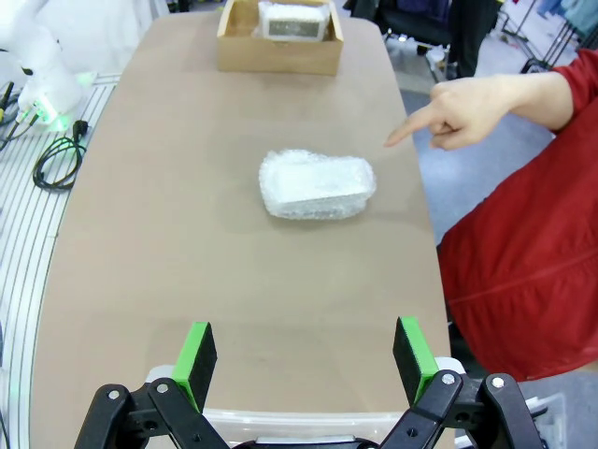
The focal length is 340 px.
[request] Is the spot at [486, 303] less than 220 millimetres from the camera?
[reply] No
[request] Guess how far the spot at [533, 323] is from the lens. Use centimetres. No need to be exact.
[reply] 41 centimetres
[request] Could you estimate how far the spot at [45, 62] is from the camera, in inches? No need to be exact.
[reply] 23 inches
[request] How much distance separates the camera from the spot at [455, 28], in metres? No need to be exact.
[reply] 1.81 metres
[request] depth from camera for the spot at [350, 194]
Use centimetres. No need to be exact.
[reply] 44 centimetres
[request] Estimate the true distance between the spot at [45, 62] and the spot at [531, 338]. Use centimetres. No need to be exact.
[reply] 114 centimetres
